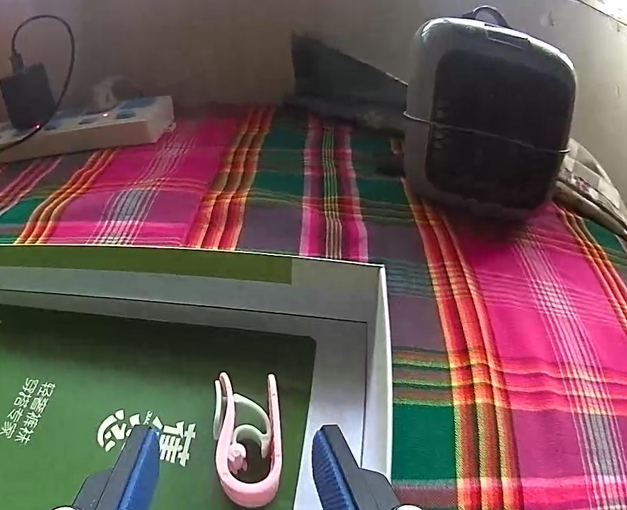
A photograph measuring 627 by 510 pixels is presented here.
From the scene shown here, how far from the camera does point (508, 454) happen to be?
0.147 meters

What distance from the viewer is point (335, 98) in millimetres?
412

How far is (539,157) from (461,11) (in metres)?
0.220

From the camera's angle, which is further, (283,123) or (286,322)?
(283,123)

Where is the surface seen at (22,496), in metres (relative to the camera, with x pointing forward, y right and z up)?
(0.109, -0.108, -0.089)

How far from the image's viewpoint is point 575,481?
137mm

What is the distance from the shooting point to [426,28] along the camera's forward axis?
24.1 centimetres

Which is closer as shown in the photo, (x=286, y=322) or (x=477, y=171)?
(x=286, y=322)

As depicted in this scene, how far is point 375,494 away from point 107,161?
34.7cm

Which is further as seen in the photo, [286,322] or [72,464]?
[286,322]

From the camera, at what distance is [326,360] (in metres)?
0.174

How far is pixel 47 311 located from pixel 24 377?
4.2 centimetres

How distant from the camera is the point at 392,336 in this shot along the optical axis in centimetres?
19.3

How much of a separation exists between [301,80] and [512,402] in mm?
371

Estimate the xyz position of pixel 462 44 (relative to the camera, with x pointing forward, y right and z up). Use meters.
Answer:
(0.224, 0.096, 0.132)

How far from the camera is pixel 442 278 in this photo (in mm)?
229

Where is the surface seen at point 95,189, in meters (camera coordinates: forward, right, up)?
(0.287, -0.163, 0.056)

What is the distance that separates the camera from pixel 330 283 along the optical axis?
176mm

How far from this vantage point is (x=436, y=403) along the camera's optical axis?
16.5cm

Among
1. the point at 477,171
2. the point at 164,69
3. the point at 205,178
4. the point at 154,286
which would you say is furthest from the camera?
the point at 164,69

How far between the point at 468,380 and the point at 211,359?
0.380 feet

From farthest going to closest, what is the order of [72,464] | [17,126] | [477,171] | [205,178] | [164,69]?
[164,69] > [17,126] > [205,178] > [477,171] > [72,464]

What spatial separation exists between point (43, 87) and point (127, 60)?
3.93 inches
